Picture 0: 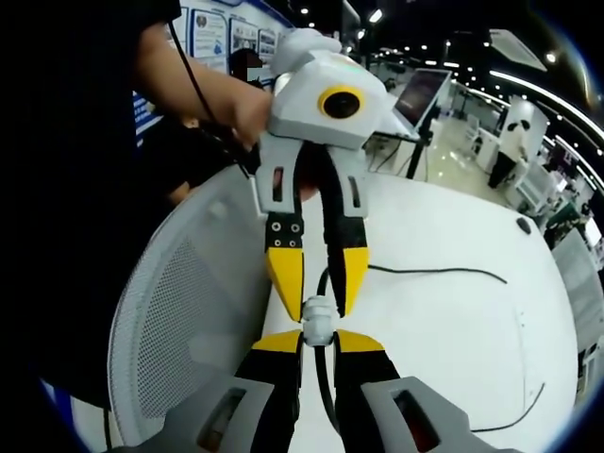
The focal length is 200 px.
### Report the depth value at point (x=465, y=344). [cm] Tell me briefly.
24.4 cm or so.

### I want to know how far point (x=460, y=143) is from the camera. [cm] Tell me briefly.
341.9 cm from the camera.

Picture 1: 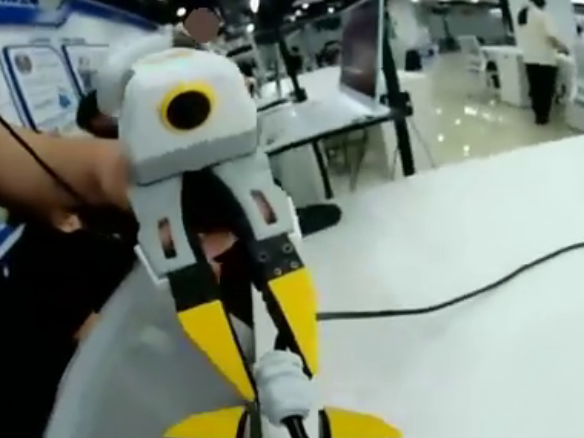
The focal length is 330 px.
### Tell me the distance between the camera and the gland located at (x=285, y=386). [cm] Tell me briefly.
Maybe 10.8 cm.

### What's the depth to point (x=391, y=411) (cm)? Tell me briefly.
Its depth is about 26.2 cm.

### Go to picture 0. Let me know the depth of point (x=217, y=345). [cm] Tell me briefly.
23.3 cm from the camera.

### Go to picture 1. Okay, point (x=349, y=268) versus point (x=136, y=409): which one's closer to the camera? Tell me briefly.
Should be point (x=136, y=409).

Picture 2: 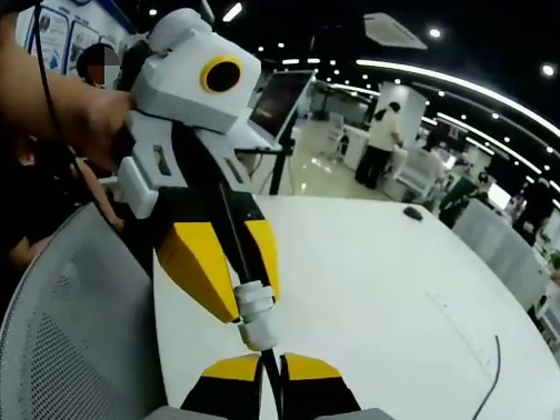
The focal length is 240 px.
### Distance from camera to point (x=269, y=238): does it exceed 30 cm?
nope

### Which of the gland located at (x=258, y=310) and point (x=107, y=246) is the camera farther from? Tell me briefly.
Point (x=107, y=246), it's more distant.

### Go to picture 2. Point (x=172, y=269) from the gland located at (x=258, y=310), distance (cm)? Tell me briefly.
I'd say 4.5 cm.

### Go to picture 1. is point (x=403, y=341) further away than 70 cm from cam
nope

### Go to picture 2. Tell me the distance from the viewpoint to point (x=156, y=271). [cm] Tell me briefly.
35.4 cm from the camera.

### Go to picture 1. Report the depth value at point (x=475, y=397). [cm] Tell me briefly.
Point (x=475, y=397) sits about 24.3 cm away.

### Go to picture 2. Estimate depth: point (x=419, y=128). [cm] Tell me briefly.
Looks like 537.2 cm.

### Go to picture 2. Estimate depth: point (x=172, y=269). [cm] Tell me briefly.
10.0 cm, roughly.

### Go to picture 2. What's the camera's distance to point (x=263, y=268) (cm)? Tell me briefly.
Roughly 12.1 cm.

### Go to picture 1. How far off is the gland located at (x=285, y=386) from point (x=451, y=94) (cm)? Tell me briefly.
Close to 518.1 cm.

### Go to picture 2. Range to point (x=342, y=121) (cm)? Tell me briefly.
The depth is 458.8 cm.

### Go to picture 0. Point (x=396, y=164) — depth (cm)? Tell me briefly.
The camera is 191.0 cm from point (x=396, y=164).

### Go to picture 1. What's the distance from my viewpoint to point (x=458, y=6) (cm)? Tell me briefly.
The depth is 436.9 cm.

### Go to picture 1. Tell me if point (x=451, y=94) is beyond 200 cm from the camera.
yep

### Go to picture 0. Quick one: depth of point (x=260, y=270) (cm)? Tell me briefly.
Estimated at 33.8 cm.

